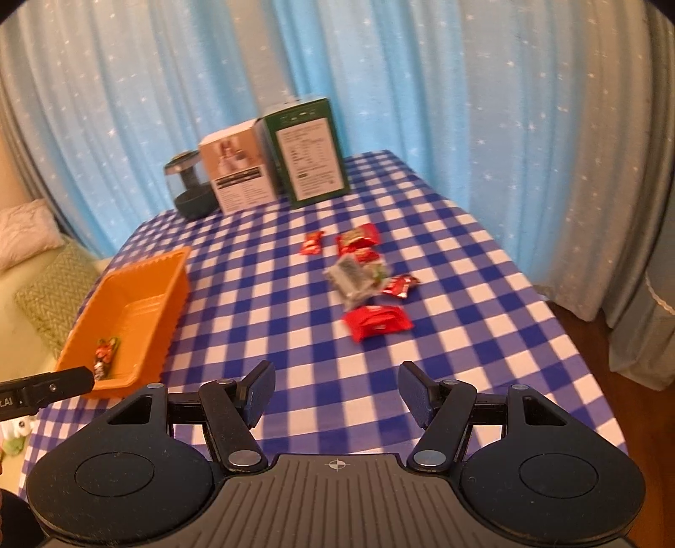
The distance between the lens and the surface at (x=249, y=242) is 560 millimeters.
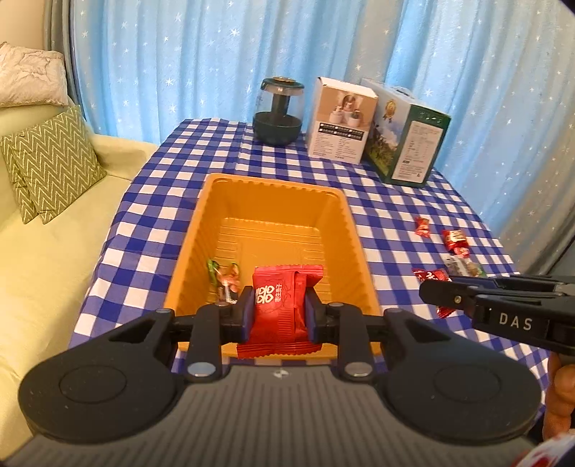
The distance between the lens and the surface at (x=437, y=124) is 492 millimeters.
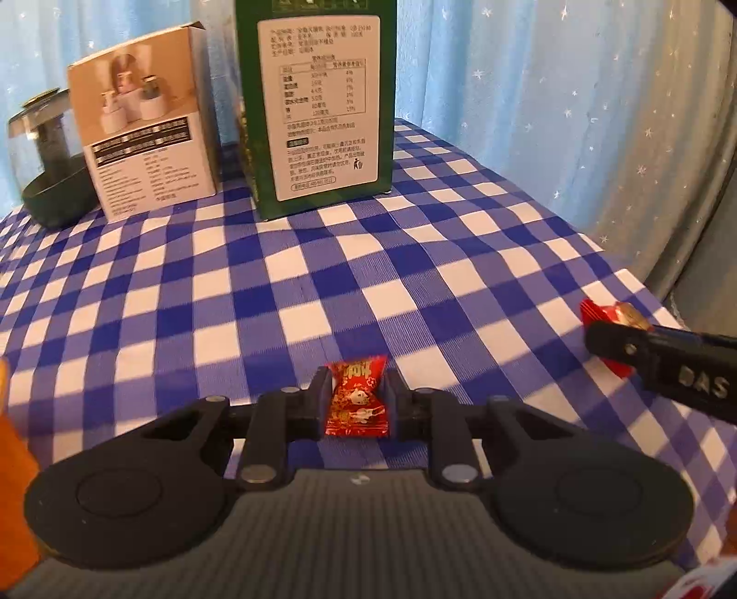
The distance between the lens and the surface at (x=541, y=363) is 186 millimeters.
